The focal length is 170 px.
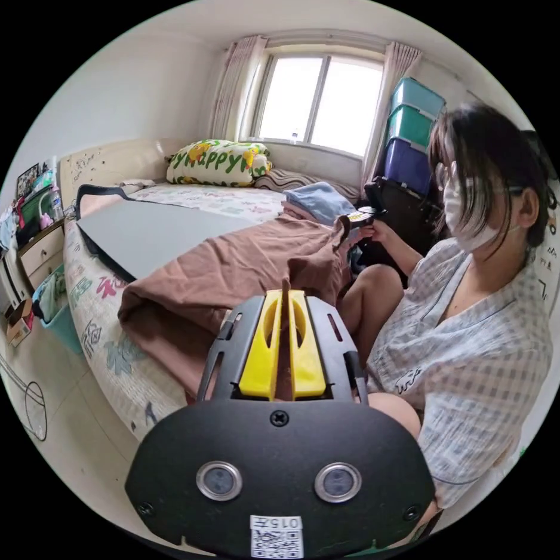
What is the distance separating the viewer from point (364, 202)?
134.5cm

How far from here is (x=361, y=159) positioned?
1372 mm

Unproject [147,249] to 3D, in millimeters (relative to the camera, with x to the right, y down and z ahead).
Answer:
(-372, -88, 381)

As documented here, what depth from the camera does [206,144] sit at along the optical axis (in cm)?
132.8

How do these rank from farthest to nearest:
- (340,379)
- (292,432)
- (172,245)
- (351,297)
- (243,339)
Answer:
(351,297) > (172,245) > (243,339) > (340,379) > (292,432)

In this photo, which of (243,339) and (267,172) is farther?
(267,172)

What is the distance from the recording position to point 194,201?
86.2 cm

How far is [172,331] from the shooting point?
0.212 meters

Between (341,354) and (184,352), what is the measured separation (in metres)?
0.205

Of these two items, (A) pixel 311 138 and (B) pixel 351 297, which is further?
(A) pixel 311 138

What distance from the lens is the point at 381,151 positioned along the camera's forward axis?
106.6 cm

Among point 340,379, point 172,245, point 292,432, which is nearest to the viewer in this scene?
point 292,432

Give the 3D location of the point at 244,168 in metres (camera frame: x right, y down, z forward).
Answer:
(-0.335, -1.049, 1.354)

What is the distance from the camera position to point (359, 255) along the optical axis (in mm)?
1007

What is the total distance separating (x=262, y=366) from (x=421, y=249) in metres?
1.468

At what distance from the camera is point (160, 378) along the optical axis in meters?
0.154

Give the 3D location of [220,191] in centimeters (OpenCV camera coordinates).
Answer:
(-47.1, -69.2, 116.7)

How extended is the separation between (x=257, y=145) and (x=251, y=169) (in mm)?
323

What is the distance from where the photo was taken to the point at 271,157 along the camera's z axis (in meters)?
1.684

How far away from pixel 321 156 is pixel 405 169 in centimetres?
99.1

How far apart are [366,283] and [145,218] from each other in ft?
3.053

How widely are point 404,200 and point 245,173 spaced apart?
4.527ft

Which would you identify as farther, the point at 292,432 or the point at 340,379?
the point at 340,379
